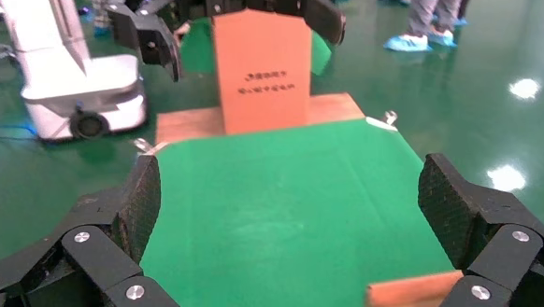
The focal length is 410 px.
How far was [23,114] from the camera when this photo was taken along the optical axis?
2344 mm

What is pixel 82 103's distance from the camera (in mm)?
1966

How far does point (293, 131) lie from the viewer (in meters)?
0.978

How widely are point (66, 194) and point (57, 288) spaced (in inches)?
74.07

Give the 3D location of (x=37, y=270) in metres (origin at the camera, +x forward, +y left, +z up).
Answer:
(0.092, 0.053, -0.027)

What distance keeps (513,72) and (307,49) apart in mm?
1700

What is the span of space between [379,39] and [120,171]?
7.103ft

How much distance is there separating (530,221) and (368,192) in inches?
27.58

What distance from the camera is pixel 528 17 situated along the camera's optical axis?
334.4cm

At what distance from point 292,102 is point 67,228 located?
5.490 ft

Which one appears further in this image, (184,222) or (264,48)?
(264,48)

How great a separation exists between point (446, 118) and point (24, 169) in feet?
7.043

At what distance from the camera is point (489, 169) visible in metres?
1.854

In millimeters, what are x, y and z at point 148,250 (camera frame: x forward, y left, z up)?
(690, 210, -165)

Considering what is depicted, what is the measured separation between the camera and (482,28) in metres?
3.190

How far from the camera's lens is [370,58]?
2.839m

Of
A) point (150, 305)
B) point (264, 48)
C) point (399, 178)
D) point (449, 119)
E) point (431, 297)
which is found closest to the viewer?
point (150, 305)

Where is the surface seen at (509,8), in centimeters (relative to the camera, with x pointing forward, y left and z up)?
(351.3, -205.9, 125.5)

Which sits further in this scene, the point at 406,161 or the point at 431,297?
the point at 406,161

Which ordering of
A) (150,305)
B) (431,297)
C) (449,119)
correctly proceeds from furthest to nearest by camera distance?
(449,119) > (431,297) > (150,305)

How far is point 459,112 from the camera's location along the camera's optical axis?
2240 millimetres

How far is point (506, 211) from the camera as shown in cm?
11.1

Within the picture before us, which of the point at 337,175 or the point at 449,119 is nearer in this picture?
the point at 337,175
